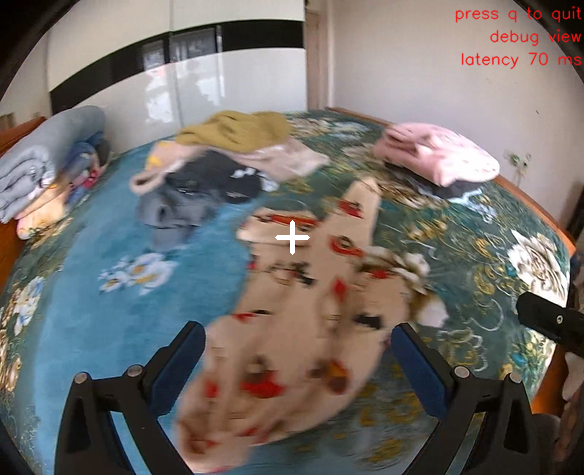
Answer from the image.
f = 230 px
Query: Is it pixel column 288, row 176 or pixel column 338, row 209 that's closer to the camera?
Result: Pixel column 338, row 209.
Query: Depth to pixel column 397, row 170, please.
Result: About 18.9 inches.
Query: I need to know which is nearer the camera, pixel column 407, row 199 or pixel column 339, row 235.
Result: Pixel column 339, row 235.
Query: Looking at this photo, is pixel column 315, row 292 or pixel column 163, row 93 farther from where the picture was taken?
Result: Pixel column 163, row 93.
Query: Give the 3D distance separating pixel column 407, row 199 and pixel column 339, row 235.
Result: About 9.3 inches.
